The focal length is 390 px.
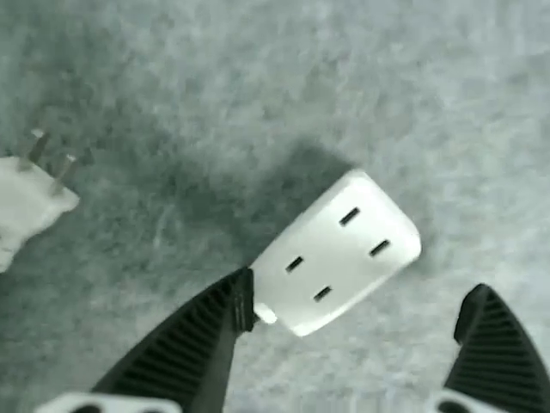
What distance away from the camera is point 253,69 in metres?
0.121

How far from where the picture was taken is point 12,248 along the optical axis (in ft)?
0.439

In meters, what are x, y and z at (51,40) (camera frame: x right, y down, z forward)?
(-0.074, -0.053, 0.122)

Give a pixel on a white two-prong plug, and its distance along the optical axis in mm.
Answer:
[26, 198], 129 mm

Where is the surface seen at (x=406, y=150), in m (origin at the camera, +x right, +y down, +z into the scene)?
(0.039, -0.018, 0.124)

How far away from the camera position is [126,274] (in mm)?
136

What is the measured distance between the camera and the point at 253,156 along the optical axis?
0.126 m

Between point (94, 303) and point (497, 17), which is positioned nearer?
point (497, 17)

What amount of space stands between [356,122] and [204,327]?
0.075 metres

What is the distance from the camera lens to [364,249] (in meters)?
0.114

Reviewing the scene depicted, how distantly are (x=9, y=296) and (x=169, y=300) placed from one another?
59 mm

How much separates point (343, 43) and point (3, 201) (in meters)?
0.120

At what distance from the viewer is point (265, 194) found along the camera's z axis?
0.422 ft

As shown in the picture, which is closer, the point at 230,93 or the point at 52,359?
the point at 230,93

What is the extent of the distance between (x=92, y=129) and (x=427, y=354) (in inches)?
5.43

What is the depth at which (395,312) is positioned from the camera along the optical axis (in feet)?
0.444

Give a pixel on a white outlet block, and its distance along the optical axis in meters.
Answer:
(335, 253), 0.116 meters

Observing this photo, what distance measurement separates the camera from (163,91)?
12.4cm
